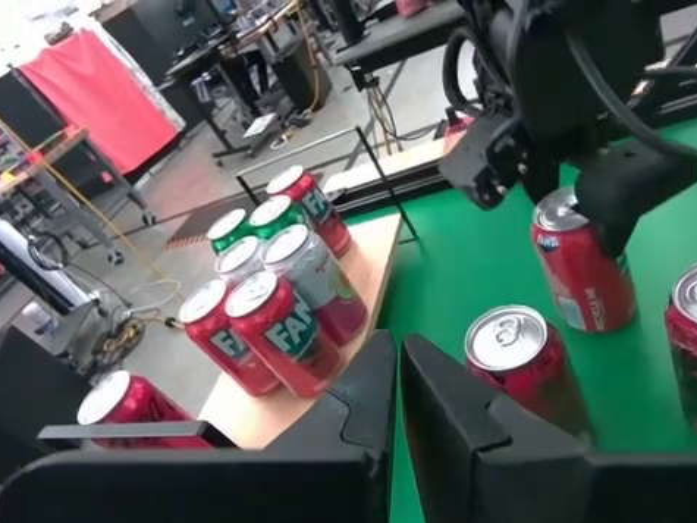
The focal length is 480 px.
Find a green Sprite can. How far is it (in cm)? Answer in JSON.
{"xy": [279, 213], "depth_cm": 52.3}
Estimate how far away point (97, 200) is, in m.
4.544
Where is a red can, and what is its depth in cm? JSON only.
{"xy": [269, 313], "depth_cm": 40.0}
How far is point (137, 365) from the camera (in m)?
2.588
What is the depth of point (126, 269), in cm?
375.2
